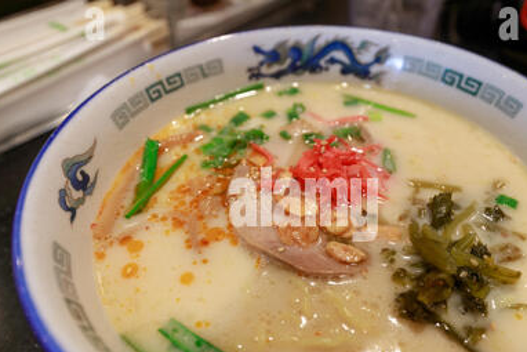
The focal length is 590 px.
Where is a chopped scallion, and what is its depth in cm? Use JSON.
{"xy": [225, 97], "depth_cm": 26.0}
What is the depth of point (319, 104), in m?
0.264
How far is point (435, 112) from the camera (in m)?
0.258
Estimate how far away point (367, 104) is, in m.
0.262
